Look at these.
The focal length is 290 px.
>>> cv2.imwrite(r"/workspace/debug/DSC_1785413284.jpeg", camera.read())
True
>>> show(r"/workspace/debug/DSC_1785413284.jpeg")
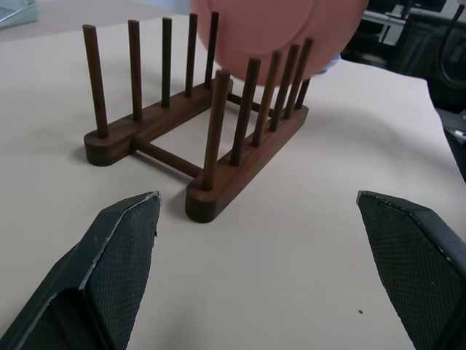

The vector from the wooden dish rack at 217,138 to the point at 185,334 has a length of 10 centimetres.
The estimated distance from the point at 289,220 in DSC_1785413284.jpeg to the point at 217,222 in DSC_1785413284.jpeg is 5 centimetres.
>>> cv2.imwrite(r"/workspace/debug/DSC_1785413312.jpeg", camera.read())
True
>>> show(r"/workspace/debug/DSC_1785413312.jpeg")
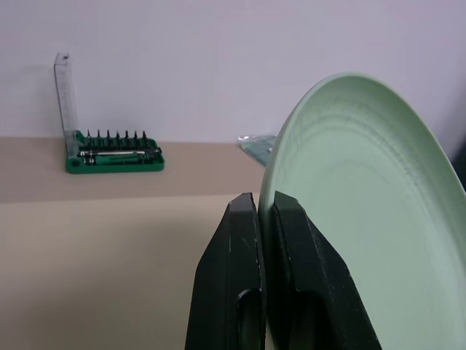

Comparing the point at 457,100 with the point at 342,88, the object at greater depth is the point at 457,100.
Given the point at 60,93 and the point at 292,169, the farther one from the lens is the point at 60,93.
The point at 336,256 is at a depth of 7 centimetres.
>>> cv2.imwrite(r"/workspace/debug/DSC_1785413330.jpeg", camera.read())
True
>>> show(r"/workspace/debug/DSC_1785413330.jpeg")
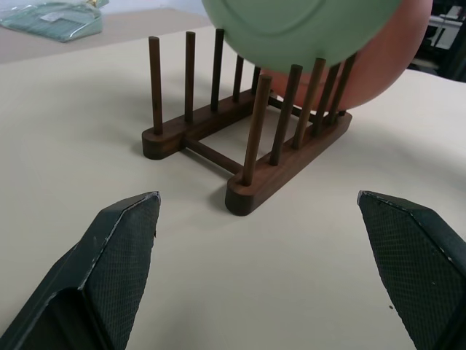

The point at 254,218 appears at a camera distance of 20 centimetres.
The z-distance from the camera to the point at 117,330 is 7 centimetres.
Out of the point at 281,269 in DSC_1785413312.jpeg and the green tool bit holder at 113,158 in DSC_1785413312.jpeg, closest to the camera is the point at 281,269 in DSC_1785413312.jpeg.
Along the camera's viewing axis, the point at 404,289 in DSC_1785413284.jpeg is 8 centimetres out.
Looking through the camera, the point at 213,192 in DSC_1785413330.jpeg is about 22 centimetres away.
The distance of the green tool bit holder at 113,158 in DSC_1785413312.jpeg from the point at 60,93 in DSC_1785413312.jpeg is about 14 centimetres.
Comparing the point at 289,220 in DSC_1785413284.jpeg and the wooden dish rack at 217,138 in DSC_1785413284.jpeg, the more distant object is the point at 289,220 in DSC_1785413284.jpeg.
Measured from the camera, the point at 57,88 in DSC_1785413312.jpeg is 46 centimetres away.
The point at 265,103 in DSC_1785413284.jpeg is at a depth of 22 centimetres.
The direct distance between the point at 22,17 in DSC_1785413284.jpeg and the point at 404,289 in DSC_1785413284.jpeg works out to 58 centimetres.
